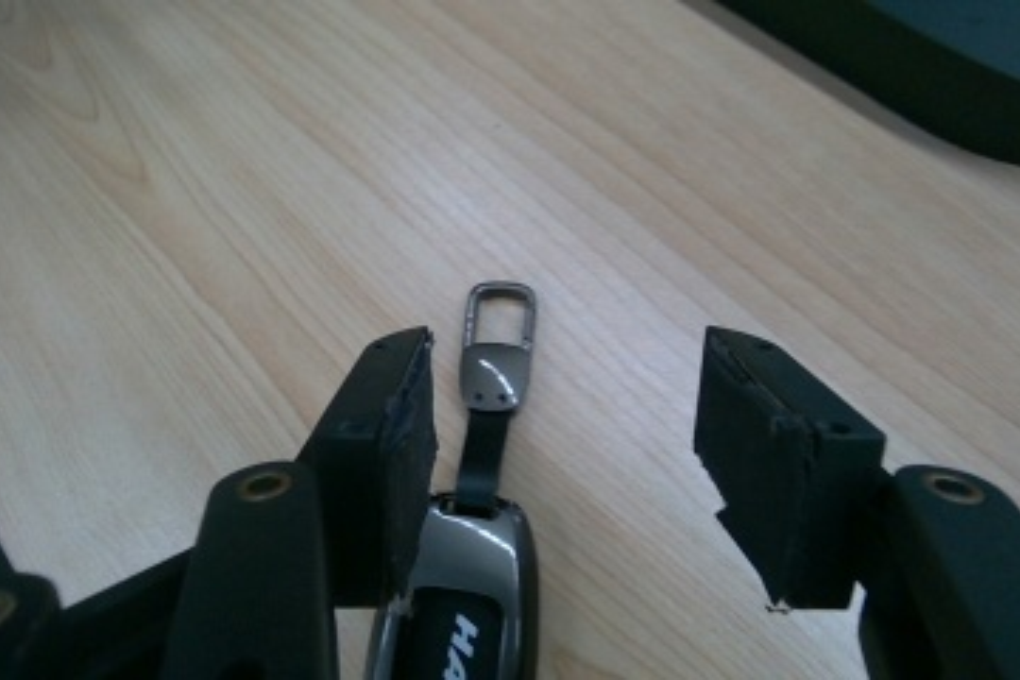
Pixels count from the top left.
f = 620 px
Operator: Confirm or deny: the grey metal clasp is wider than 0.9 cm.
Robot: yes
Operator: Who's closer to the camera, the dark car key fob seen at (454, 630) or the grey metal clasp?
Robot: Should be the dark car key fob.
